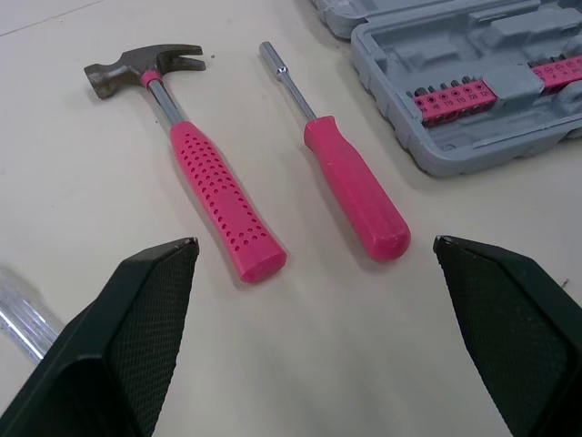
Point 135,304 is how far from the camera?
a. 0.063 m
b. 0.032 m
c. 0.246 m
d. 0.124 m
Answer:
a.
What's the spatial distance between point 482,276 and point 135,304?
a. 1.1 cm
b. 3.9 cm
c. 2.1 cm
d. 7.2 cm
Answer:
d.
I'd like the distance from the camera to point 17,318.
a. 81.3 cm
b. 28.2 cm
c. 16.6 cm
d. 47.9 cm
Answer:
c.
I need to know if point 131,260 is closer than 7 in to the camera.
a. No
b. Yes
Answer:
b.
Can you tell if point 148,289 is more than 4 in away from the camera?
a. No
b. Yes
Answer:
a.
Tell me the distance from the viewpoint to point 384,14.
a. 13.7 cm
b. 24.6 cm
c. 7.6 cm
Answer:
b.
